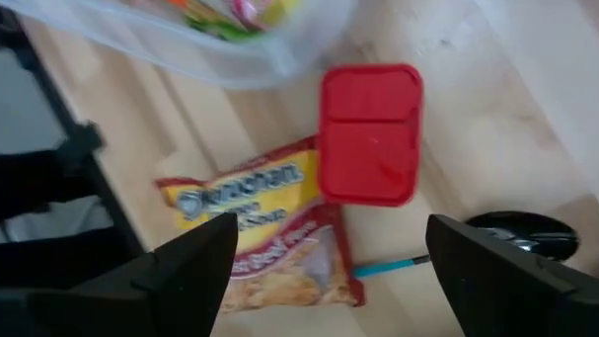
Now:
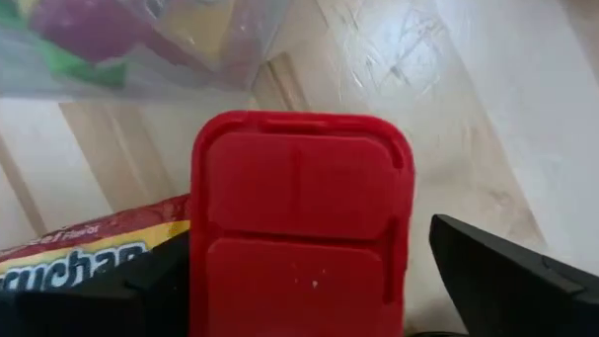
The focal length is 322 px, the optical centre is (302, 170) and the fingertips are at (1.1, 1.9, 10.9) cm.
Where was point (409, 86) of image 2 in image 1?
[455, 50]
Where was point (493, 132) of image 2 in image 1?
[518, 74]
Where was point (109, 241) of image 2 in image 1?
[273, 164]
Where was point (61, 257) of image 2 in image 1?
[249, 174]
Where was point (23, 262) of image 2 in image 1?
[228, 179]
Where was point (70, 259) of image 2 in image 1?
[254, 175]
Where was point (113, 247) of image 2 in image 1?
[277, 167]
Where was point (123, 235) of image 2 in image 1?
[281, 160]
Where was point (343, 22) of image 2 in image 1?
[407, 17]
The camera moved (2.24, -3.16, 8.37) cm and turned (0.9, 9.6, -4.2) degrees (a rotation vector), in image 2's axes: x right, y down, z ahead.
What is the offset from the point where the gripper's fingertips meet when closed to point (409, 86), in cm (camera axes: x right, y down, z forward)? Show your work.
Same point in image 1: (455, 50)
Lens distortion: small
With the camera's turn undone = (455, 50) rotated by (-0.9, -9.6, 4.2) degrees = (400, 72)
Shift in y = 72 - 86 = -14 px
Pixels from centre = 72 - 170 = -98 px
Depth = (focal length * move down - pixels from centre * move ahead) / shift = (322 * (-3.16) - (-98) * 8.37) / (-14) = (-1017.52 - (-820.26)) / (-14) = -197.26 / (-14) = 14.1 cm
Right of the camera = (x - centre x) * depth / focal length = (409 - 302) * 14.1 / 322 = 4.7 cm
Down from the camera = (y - centre y) * depth / focal length = (86 - 170) * 14.1 / 322 = -3.7 cm
From the fingertips = (right, down, depth) - fingertips = (4.7, -3.7, 14.1) - (1.1, 1.9, 10.9) = (3.6, -5.6, 3.2) cm
Is that point where the fingertips would close? no
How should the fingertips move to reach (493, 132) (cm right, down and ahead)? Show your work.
Same point in image 1: (518, 74)
Lens distortion: small
With the camera's turn undone = (518, 74) rotated by (-0.9, -9.6, 4.2) degrees = (452, 101)
Shift in x = 452 - 493 = -41 px
Pixels from centre = 452 - 302 = 150 px
Depth = (focal length * move right - pixels from centre * move ahead) / shift = (322 * 2.24 - 150 * 8.37) / (-41) = (721.28 - 1255.5) / (-41) = -534.22 / (-41) = 13.0 cm
Right of the camera = (x - centre x) * depth / focal length = (493 - 302) * 13.0 / 322 = 7.7 cm
Down from the camera = (y - centre y) * depth / focal length = (132 - 170) * 13.0 / 322 = -1.5 cm
From the fingertips = (right, down, depth) - fingertips = (7.7, -1.5, 13.0) - (1.1, 1.9, 10.9) = (6.6, -3.4, 2.1) cm
Is that point where the fingertips would close? no
